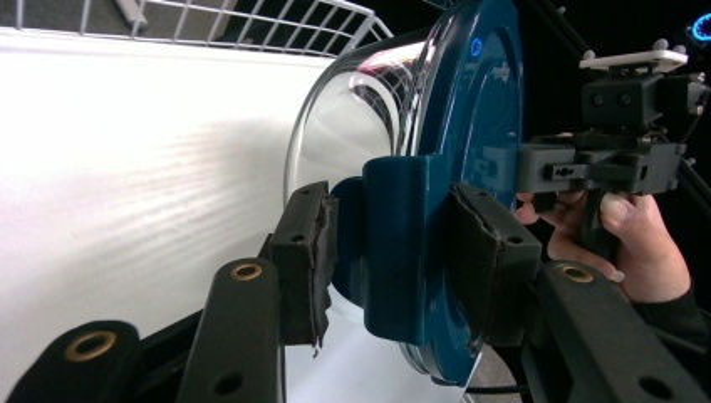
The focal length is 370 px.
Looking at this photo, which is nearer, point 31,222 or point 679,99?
point 31,222

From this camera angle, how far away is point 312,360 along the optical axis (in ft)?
1.27

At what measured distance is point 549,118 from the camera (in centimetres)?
101.5

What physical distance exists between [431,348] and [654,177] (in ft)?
0.59

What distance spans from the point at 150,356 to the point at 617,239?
282 millimetres

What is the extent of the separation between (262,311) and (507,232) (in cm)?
5.2

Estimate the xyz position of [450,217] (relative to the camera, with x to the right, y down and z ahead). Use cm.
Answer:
(2.6, 0.4, 10.1)

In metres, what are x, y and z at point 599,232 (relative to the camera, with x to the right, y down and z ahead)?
(0.165, 0.021, 0.245)

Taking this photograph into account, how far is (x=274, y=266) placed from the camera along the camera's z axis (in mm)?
73

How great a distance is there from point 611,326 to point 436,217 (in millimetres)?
48

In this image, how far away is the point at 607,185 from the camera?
204mm

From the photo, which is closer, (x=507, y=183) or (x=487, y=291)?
(x=487, y=291)

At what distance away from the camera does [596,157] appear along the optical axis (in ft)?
0.65

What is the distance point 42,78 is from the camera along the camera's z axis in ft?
0.52

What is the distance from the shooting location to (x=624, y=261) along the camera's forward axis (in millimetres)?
250

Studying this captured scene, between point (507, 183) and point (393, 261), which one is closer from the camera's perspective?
point (393, 261)

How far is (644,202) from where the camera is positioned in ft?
0.75

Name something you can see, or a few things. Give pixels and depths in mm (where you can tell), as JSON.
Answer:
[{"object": "clear glass bowl", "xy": [352, 108]}, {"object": "blue clip", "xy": [399, 244], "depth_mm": 98}]
